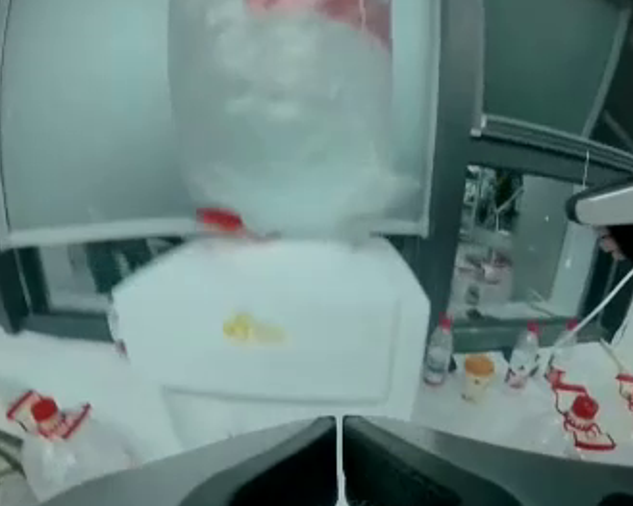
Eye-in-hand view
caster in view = False
